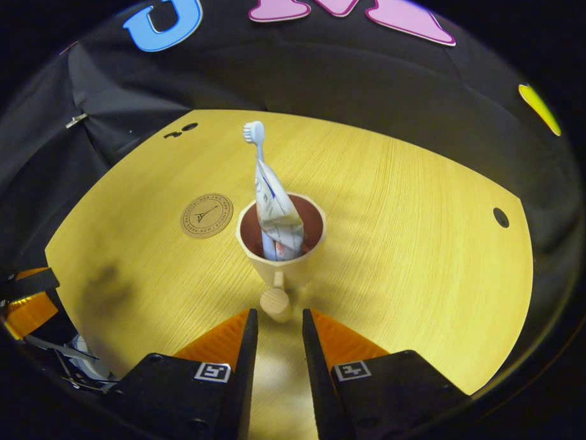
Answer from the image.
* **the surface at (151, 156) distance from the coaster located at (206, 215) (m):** 0.346
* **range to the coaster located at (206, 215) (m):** 0.305
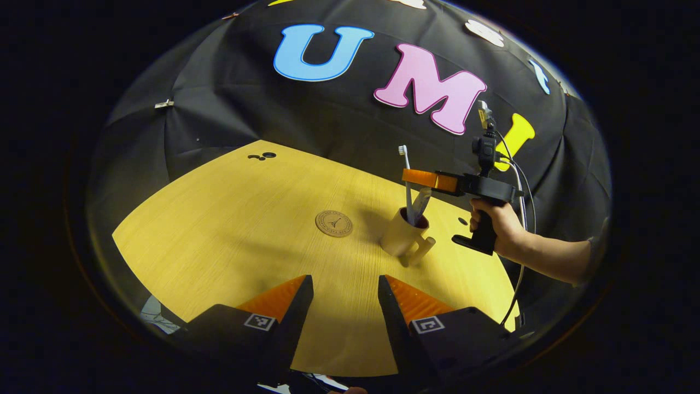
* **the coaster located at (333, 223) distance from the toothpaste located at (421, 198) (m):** 0.204
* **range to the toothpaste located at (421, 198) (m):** 0.316
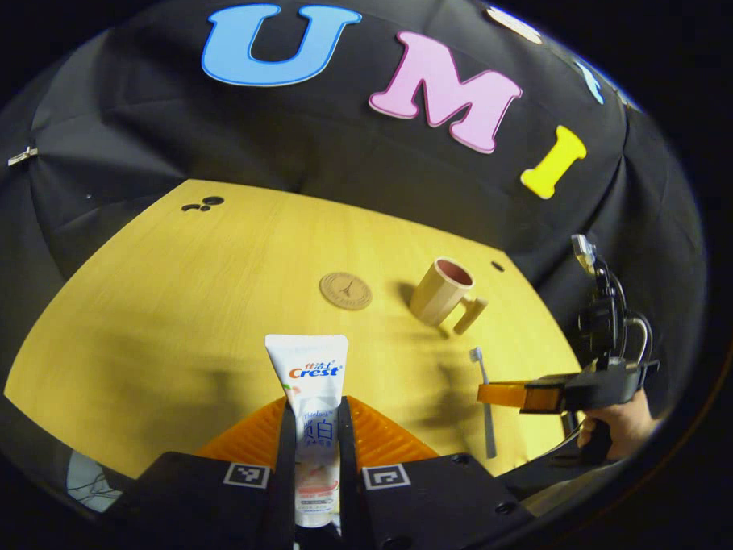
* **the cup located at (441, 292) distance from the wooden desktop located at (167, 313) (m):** 0.396
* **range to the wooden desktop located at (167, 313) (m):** 0.257
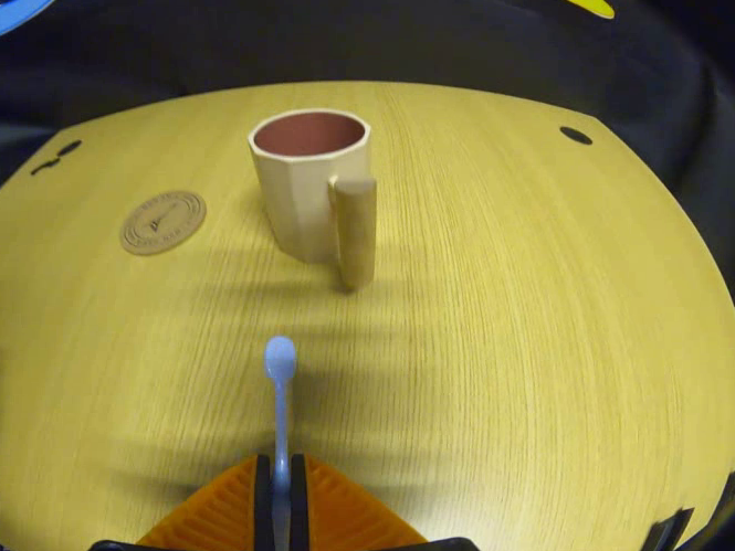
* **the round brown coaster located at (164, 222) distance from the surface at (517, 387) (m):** 0.332
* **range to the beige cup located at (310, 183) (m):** 0.202
